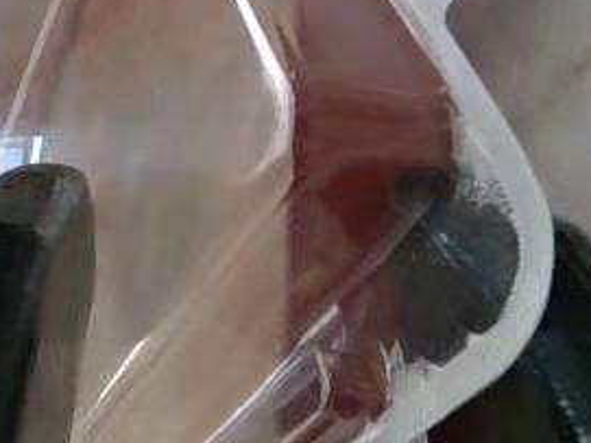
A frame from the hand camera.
Camera distance of the spot at pixel (22,138)?
18.9 centimeters
Which is nearer to the camera, would you say: the spot at pixel (25,180) or the spot at pixel (29,241)?
the spot at pixel (29,241)
nearer the camera? the spot at pixel (22,90) or the spot at pixel (500,151)
the spot at pixel (500,151)
Camera distance of the spot at pixel (121,42)?
14.8 centimeters
Measure how far the spot at pixel (500,151) and the spot at pixel (25,180) are from each other.
5.4 centimeters
Need depth of the spot at pixel (162,46) from the camera.
13.4 centimeters
